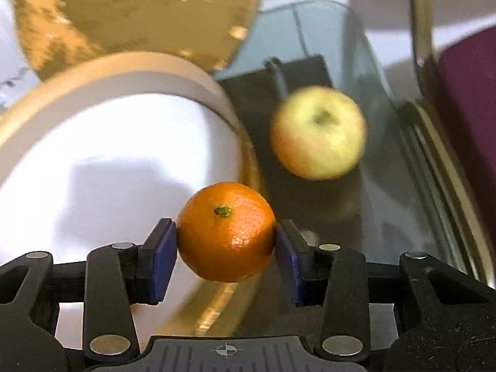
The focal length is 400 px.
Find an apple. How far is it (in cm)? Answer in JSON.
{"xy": [317, 130], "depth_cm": 30.8}
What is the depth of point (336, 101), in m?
0.318
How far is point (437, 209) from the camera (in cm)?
35.1
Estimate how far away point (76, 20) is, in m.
0.486
